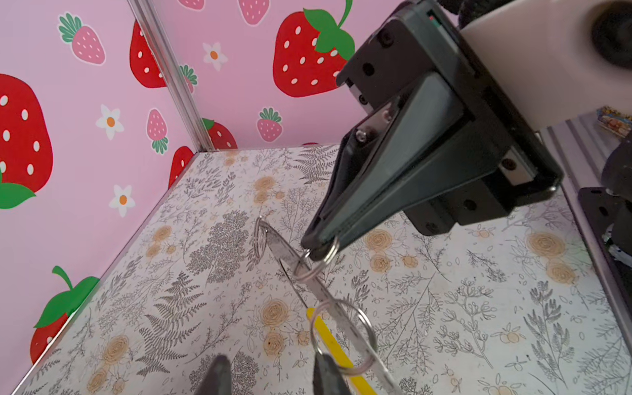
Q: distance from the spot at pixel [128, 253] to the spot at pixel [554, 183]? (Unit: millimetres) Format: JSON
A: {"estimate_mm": 658}
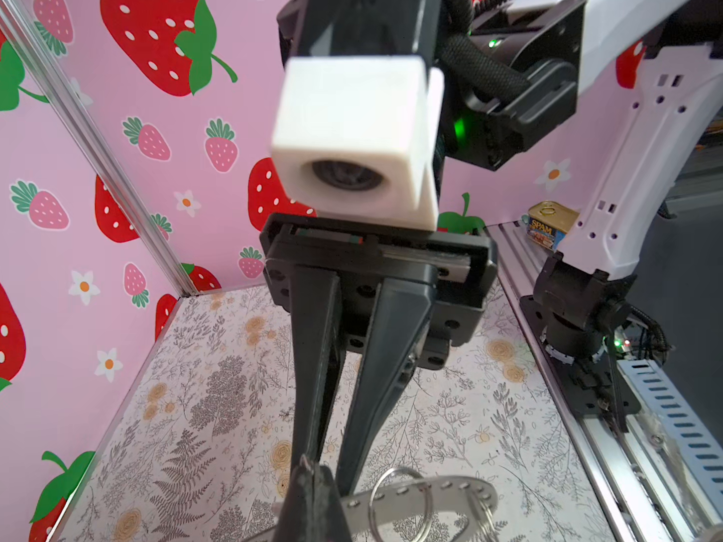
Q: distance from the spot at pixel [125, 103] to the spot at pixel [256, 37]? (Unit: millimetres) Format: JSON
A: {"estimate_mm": 282}
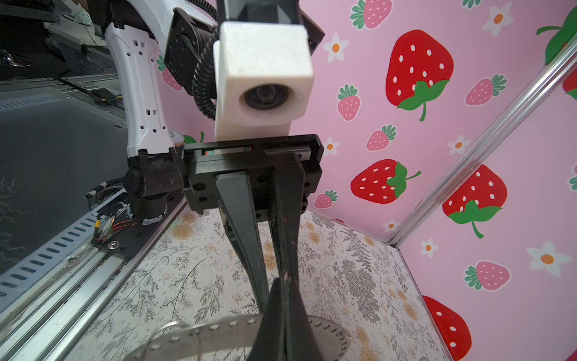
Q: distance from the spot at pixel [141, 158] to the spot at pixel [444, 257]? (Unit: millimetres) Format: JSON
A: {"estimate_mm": 819}
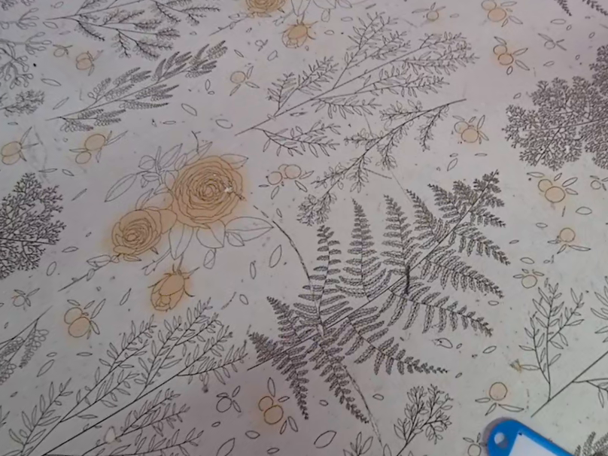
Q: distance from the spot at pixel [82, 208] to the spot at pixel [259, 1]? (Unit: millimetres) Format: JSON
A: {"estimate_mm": 168}
